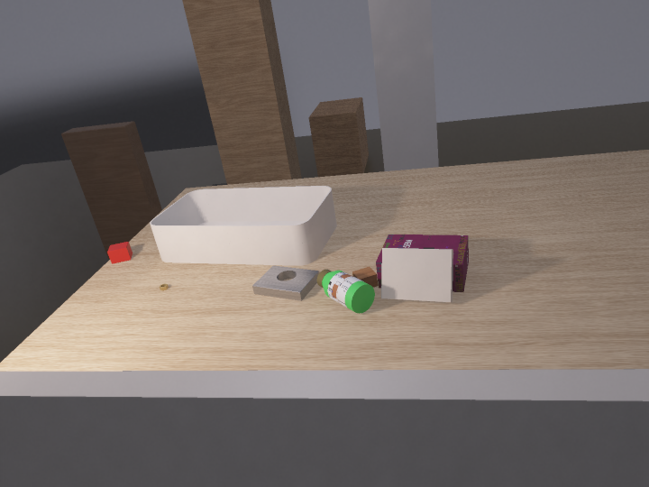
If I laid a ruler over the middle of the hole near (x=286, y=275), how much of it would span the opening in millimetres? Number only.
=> 34
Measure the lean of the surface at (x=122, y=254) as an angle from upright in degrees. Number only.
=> 1
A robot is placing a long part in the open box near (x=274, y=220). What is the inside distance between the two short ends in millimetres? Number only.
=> 326
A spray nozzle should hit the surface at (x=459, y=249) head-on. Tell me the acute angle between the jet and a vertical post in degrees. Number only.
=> 0
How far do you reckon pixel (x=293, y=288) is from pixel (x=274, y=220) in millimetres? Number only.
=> 318
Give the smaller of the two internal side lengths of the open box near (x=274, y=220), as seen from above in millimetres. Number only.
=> 179
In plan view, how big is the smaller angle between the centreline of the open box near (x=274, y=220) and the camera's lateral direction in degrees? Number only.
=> 17
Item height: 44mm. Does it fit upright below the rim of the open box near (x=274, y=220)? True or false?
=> True.
